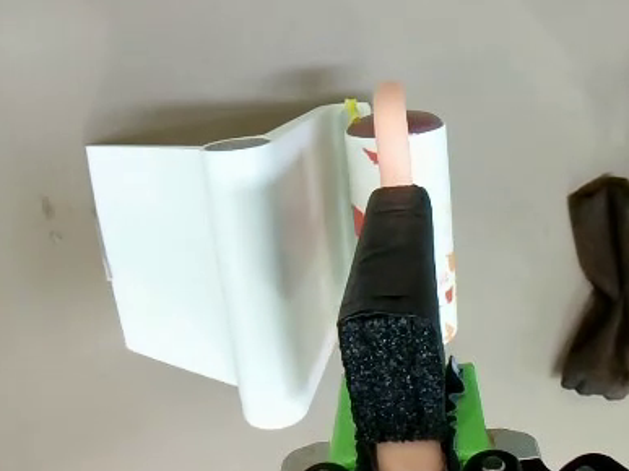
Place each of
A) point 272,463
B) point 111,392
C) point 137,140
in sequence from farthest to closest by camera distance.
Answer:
1. point 272,463
2. point 111,392
3. point 137,140

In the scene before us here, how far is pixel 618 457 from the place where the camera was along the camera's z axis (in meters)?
0.472

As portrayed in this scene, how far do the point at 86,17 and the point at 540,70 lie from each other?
0.253m

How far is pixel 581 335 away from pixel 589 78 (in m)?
0.188

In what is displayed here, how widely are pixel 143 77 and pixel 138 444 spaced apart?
19.4cm

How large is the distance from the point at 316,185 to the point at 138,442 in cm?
18.1

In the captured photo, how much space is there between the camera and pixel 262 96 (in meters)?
0.276

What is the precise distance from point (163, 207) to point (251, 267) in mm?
56

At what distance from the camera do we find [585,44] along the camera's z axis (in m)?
0.332

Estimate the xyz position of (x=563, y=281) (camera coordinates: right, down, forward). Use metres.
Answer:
(0.171, 0.031, 0.378)

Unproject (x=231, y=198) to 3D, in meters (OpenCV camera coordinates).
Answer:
(-0.027, -0.012, 0.190)

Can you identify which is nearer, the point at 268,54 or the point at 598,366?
the point at 268,54

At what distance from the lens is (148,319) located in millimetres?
264

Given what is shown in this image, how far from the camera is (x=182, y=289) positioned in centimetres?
24.1

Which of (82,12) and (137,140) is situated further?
(137,140)

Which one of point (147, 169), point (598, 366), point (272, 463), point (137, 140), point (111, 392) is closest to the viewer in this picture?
point (147, 169)

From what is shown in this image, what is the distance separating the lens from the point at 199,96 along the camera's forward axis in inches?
10.48

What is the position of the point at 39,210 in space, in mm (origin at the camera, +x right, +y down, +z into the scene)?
(-128, -12, 254)

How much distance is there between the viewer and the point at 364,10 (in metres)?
0.281

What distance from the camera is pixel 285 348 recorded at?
0.691 ft

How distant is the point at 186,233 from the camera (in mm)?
227

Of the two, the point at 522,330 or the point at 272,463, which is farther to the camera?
the point at 522,330

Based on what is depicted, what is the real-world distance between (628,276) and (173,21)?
0.320 m
